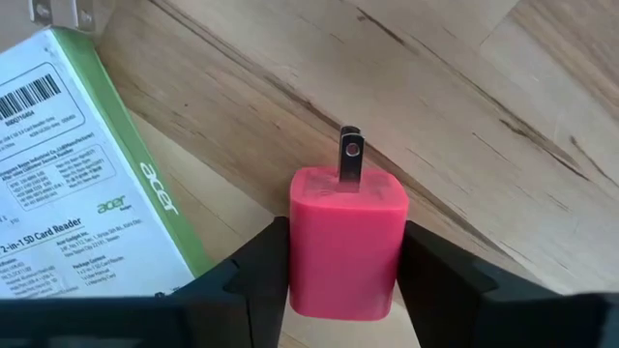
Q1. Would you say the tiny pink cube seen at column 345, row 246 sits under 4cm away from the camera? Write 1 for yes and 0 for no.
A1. 0

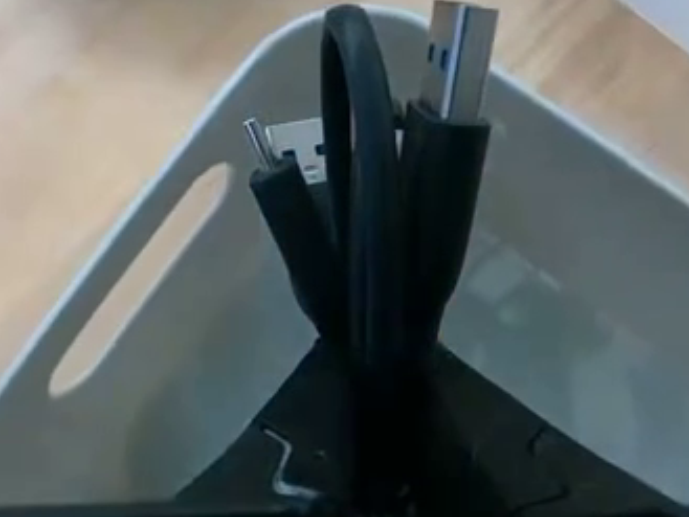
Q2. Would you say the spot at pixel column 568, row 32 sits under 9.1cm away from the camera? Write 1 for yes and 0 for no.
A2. 0

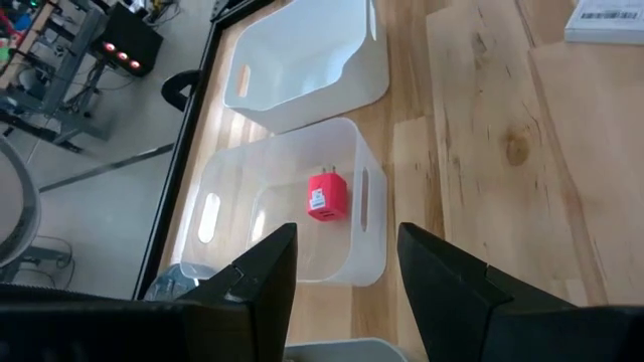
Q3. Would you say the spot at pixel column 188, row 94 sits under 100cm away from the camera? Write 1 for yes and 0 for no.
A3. 1

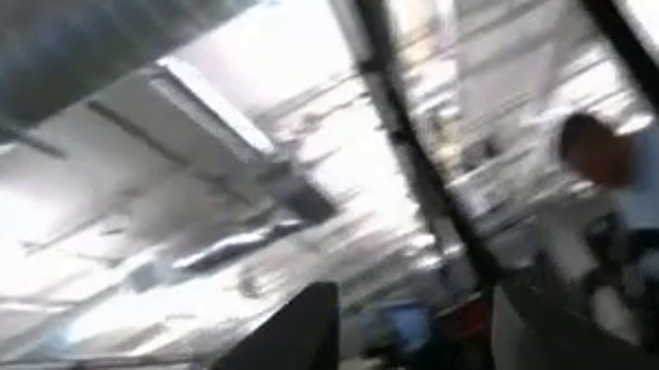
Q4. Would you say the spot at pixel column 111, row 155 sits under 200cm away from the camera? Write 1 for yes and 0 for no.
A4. 0

